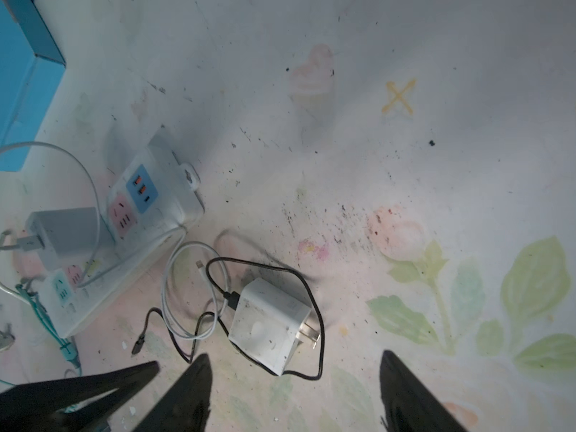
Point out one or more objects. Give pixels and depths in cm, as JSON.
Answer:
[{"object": "power strip", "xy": [151, 208], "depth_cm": 23.7}, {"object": "seated plug", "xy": [65, 234], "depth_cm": 23.3}]

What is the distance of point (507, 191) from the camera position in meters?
0.15

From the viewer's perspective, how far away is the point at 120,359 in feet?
1.11

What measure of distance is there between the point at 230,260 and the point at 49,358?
449mm

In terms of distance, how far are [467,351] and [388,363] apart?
0.432 ft

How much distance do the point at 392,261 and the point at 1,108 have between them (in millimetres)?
507

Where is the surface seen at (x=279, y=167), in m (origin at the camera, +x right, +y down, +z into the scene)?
(-0.007, -0.039, 0.212)

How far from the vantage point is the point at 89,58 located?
293 mm

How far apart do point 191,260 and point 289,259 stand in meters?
0.12

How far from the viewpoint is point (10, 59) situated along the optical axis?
305 millimetres

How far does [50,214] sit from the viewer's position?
23.3cm

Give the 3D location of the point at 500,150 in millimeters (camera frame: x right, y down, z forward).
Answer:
(133, -38, 151)

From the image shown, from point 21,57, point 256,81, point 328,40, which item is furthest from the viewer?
point 21,57

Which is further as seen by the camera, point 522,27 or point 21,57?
point 21,57

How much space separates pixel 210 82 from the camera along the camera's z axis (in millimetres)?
231

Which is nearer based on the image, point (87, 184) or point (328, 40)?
point (328, 40)

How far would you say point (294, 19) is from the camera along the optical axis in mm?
194

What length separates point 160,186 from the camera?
229 mm
